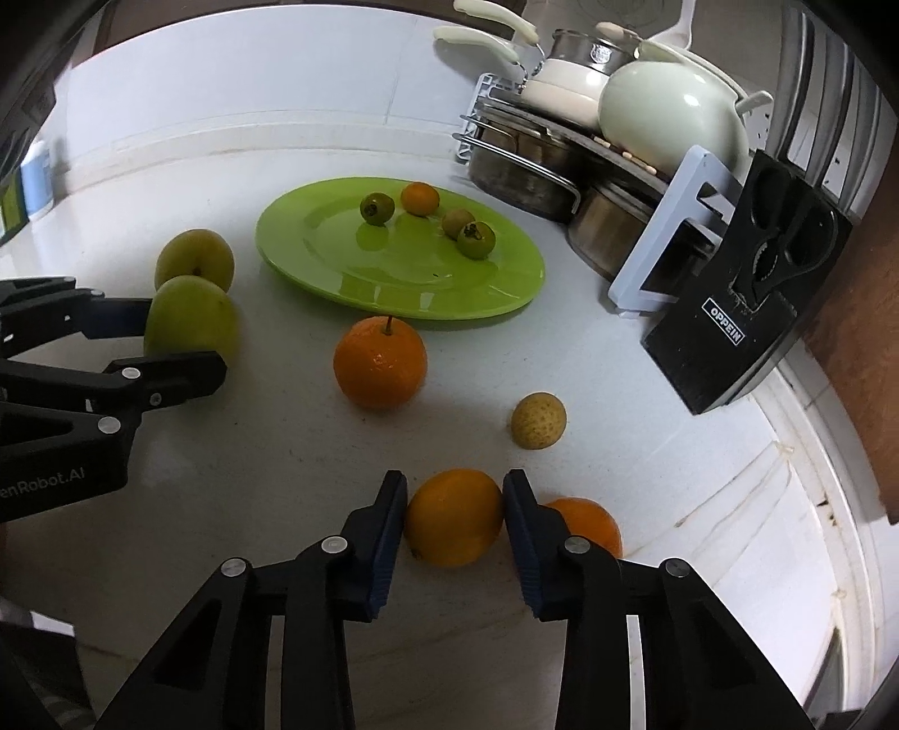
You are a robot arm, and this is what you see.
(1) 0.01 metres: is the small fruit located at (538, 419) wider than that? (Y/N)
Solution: Y.
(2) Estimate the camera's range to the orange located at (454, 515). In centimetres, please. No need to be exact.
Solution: In this image, the depth of the orange located at (454, 515) is roughly 10 centimetres.
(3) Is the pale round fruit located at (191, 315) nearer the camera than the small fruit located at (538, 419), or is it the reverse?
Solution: The pale round fruit located at (191, 315) and the small fruit located at (538, 419) differ in depth, and the closer of them is the pale round fruit.
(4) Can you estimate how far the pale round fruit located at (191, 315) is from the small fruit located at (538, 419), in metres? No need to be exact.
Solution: The estimated distance from the pale round fruit located at (191, 315) to the small fruit located at (538, 419) is 0.16 metres.
